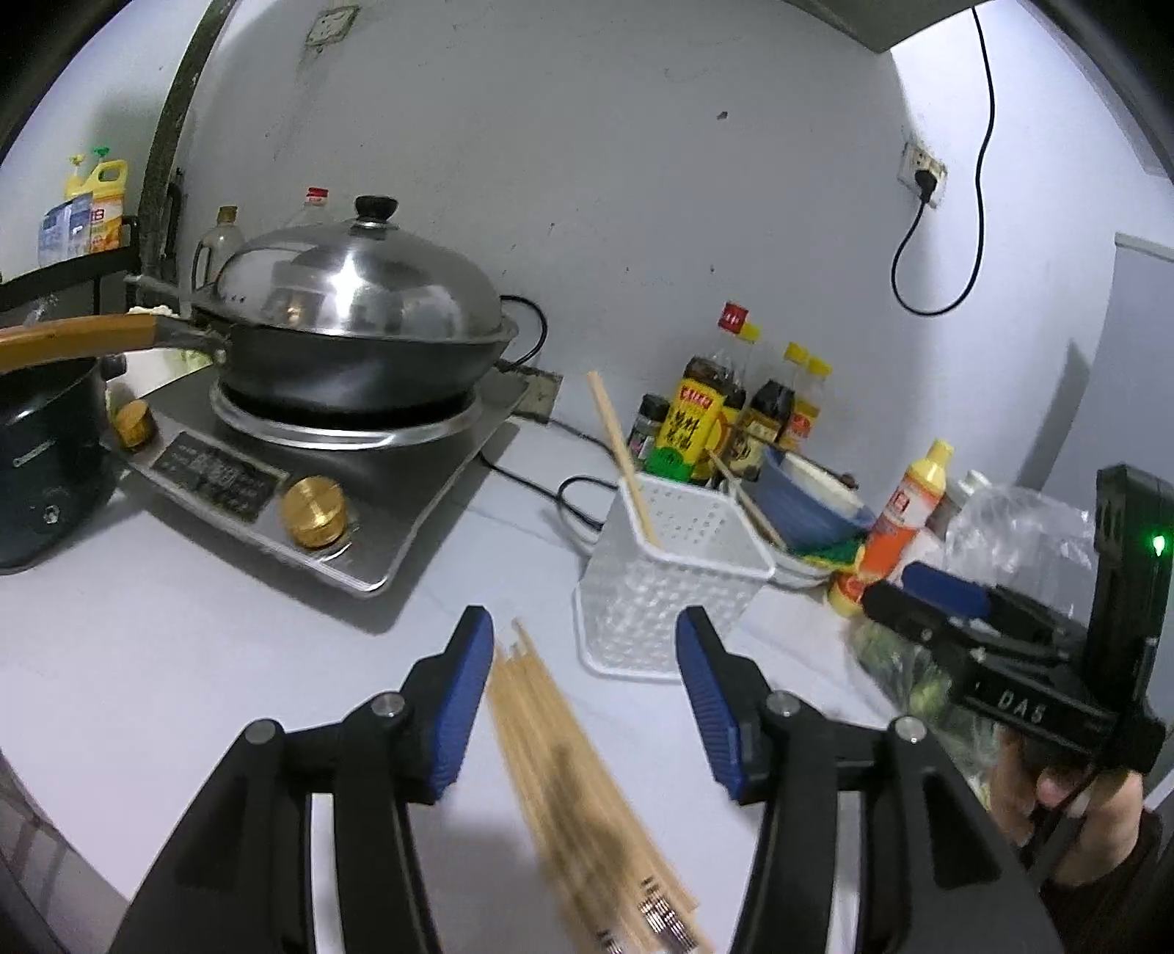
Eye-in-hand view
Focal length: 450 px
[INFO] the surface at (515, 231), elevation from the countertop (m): 0.264
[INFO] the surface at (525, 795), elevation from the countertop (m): 0.000
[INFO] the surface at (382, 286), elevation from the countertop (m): 0.200
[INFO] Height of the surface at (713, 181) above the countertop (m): 0.427
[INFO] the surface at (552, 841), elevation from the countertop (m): 0.000
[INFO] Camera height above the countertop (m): 0.252
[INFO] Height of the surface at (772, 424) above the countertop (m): 0.134
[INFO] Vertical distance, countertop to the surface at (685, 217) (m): 0.357
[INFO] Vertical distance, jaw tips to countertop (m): 0.159
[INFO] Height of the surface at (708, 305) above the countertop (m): 0.248
